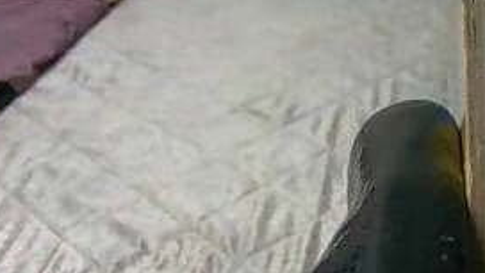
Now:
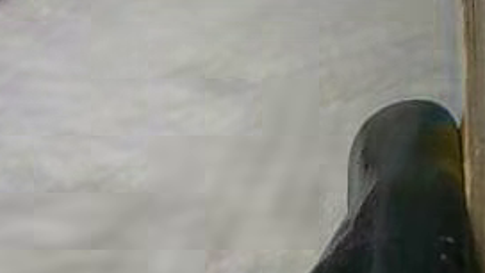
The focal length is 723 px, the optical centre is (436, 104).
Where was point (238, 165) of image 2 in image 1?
[304, 193]
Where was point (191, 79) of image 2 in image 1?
[246, 116]
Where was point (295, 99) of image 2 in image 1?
[346, 120]
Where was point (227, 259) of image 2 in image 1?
out of view
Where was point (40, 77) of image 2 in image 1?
[106, 136]
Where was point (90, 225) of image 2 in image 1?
[178, 272]
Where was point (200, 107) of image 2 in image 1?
[259, 142]
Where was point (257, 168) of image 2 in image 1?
[323, 194]
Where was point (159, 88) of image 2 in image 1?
[218, 129]
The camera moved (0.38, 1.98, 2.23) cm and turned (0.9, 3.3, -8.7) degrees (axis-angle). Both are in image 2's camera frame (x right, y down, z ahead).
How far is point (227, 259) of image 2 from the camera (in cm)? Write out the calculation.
Match in image 1: out of view, so can't triangulate
Depth ≈ 63.8 cm
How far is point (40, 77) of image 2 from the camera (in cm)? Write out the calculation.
Match in image 1: (106, 136)
Lens distortion: small
Corrected for the turn = (106, 136) rotated by (-0.9, -3.3, 8.7) degrees = (52, 93)
Parallax in y = 93 − 77 = 16 px
Pixels from centre = 93 − 104 = -11 px
Depth = (focal length × move down − pixels from centre × move ahead) / parallax = (723 × 1.98 − (-11) × 2.23) / 16 = (1431.54 − (-24.53)) / 16 = 1456.07 / 16 = 91.0 cm
